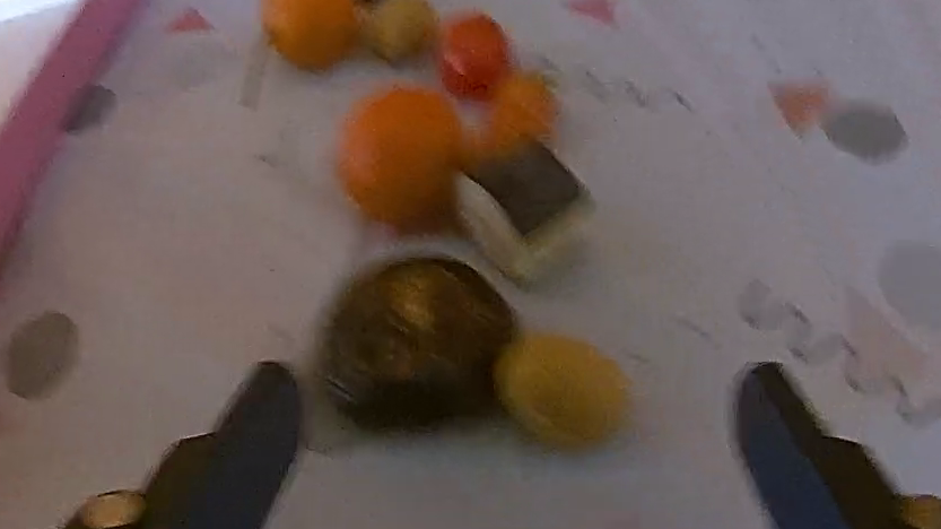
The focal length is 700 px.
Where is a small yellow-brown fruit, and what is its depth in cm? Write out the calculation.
Location: (560, 387)
Edge pixels: (507, 349), (617, 432)
Size in the image = √((617 − 507)² + (432 − 349)²) = 138 px
Physical size ≈ 3.1 cm
Depth = focal length × physical size ÷ size in the image = 700 × 3.1 ÷ 138 = 15.7 cm
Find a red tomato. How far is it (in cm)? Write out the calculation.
Location: (472, 50)
Edge pixels: (476, 14), (476, 97)
Size in the image = 97 − 14 = 83 px
Physical size ≈ 2.9 cm
Depth = focal length × physical size ÷ size in the image = 700 × 2.9 ÷ 83 = 24.5 cm
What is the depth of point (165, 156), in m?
0.229
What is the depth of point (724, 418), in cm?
15.3
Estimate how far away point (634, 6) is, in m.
0.274
